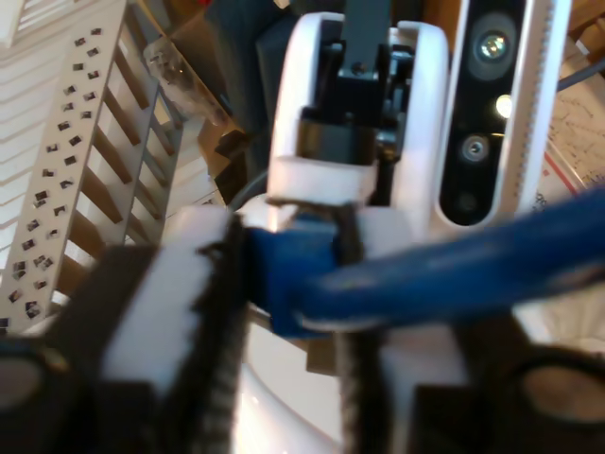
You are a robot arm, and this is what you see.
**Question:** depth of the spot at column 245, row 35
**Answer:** 2.01 m

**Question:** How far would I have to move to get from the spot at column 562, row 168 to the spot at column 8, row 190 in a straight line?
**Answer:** 3.36 m

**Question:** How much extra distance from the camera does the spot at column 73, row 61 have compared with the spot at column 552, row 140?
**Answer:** 2.18 m

